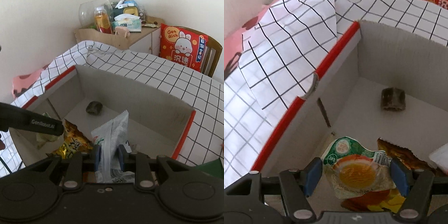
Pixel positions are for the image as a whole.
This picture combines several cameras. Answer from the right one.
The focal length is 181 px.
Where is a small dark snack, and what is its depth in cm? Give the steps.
Position in the image: (393, 100)
Endpoints: (380, 99), (405, 99)
Size in pixels = 405 - 380 = 25 px
True size ≈ 3.5 cm
Depth = focal length * true size / size in pixels = 181 * 3.5 / 25 = 25.3 cm
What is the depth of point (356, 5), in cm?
35.6
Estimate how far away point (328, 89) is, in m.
0.194
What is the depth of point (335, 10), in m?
0.333
